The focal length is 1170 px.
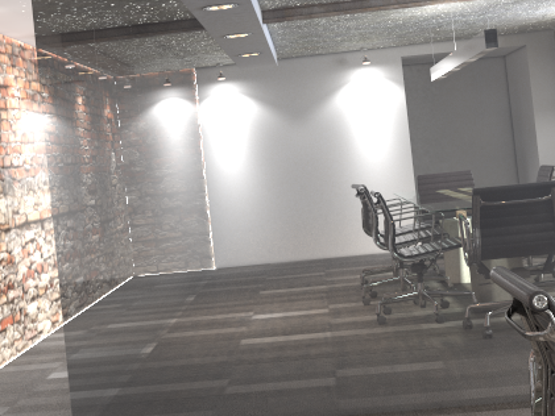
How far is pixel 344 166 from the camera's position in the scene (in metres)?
5.00

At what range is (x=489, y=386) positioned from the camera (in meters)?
5.03

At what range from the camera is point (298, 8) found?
4.98m

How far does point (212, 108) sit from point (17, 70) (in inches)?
33.9

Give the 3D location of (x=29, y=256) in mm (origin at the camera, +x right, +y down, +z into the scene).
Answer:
(-979, 190, 4588)

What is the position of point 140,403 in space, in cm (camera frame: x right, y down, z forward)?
(-59, 84, 508)

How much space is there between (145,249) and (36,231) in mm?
526

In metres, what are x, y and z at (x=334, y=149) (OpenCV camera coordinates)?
(0.24, -0.25, 5.00)

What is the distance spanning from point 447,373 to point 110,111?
181 centimetres

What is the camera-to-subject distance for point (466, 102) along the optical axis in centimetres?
498

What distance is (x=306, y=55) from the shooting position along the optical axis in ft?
16.4

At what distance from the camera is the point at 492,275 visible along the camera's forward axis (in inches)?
101

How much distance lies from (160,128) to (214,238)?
0.53 meters

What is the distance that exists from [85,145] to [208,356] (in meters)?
1.05

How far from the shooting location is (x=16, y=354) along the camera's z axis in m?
4.27

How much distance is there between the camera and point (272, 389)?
5.06 m

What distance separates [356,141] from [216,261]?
31.0 inches

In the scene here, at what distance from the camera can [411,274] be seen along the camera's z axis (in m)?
5.02
